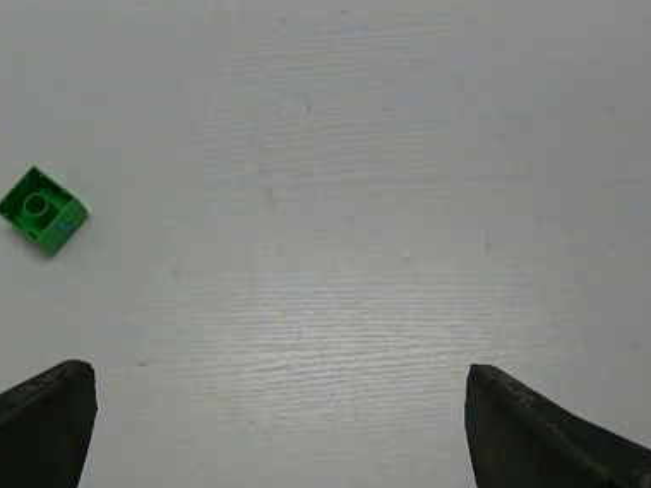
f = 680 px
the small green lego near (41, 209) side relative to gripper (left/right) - left
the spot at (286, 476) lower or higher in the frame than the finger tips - lower
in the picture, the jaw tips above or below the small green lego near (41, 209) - below
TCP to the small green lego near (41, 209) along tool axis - 7.3 in
